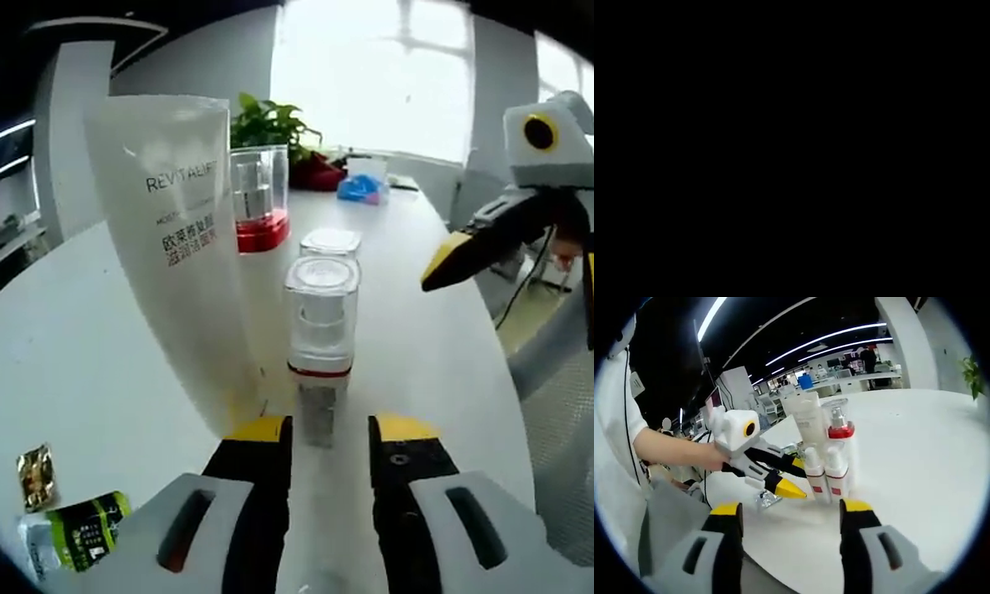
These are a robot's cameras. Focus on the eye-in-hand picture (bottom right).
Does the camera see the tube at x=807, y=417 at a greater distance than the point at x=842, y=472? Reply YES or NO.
YES

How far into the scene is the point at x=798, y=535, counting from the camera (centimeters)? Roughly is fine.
18 cm

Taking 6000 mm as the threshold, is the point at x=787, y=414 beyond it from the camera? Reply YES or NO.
NO

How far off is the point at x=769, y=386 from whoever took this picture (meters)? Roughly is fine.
5.28 m

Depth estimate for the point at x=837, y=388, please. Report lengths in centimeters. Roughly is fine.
460 cm

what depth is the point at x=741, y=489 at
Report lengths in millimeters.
348 mm

